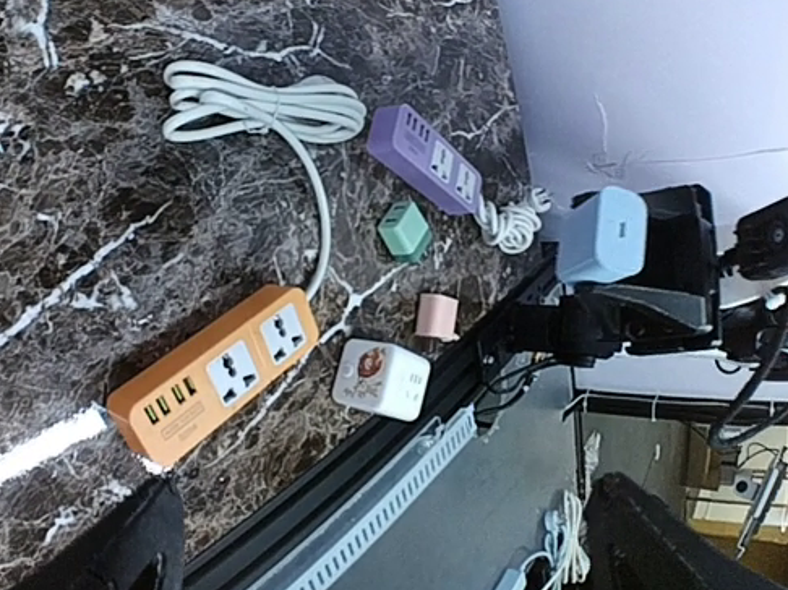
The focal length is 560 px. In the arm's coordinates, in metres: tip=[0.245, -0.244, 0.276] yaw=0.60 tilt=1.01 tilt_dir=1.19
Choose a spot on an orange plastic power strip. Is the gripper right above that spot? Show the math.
Orange plastic power strip: at (203, 381)
Spot straight below the gripper: (5, 344)
Error right in the picture ~ 0.116 m
Error up in the picture ~ -0.029 m
Picture right, in the arm's axes = (cos(yaw), sin(yaw)) = (cos(0.60), sin(0.60)) = (0.825, 0.565)
Picture up, in the arm's axes = (-sin(yaw), cos(yaw)) = (-0.565, 0.825)
Move = error right * picture right + error up * picture up = 0.116 * (0.825, 0.565) + (-0.029) * (-0.565, 0.825) = (0.112, 0.042) m
Target = tip + move = (0.245, -0.244) + (0.112, 0.042) = (0.357, -0.202) m
Distance to move = sqrt(0.112**2 + 0.042**2) = 0.120 m
Lined up (within 0.02 m)? 0.120 >= 0.02, so no
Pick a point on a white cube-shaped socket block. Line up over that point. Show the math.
White cube-shaped socket block: at (383, 378)
Spot straight below the gripper: (5, 344)
Error right in the picture ~ 0.268 m
Error up in the picture ~ -0.048 m
Picture right, in the arm's axes = (cos(yaw), sin(yaw)) = (cos(0.60), sin(0.60)) = (0.825, 0.565)
Picture up, in the arm's axes = (-sin(yaw), cos(yaw)) = (-0.565, 0.825)
Move = error right * picture right + error up * picture up = 0.268 * (0.825, 0.565) + (-0.048) * (-0.565, 0.825) = (0.248, 0.112) m
Target = tip + move = (0.245, -0.244) + (0.248, 0.112) = (0.493, -0.132) m
Distance to move = sqrt(0.248**2 + 0.112**2) = 0.272 m
Lined up already (within 0.02 m)? 0.272 >= 0.02, so no
